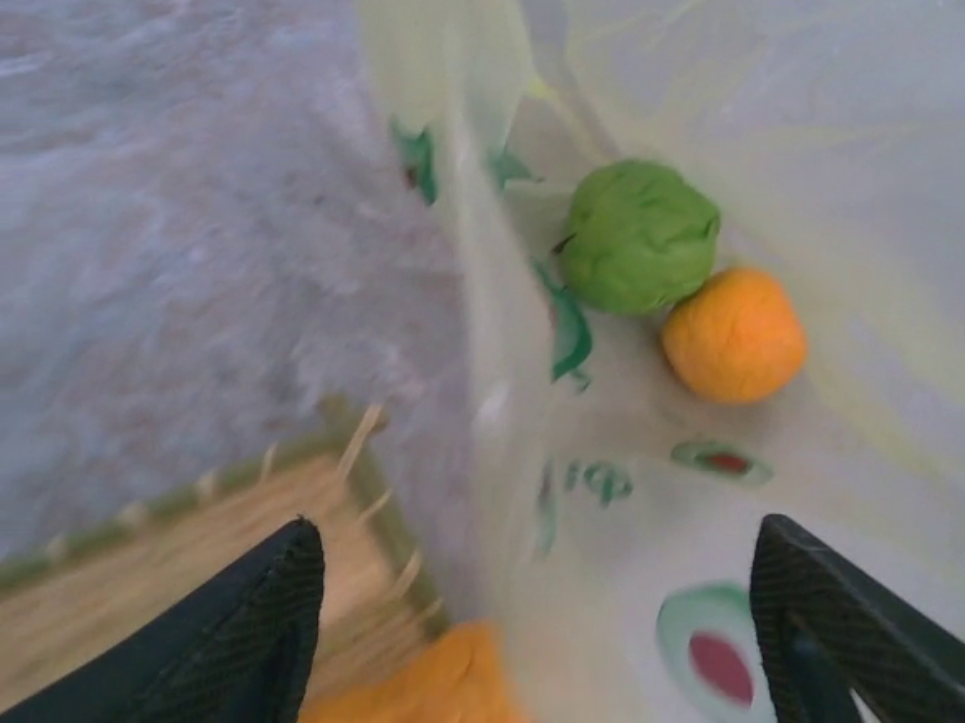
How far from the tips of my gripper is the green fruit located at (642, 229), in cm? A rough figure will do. 20 centimeters
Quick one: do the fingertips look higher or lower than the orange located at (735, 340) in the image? lower
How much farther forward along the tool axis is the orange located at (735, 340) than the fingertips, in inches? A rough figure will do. 7 inches
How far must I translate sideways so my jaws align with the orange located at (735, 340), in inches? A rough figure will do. right by 4 inches
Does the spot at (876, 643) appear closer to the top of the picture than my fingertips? no
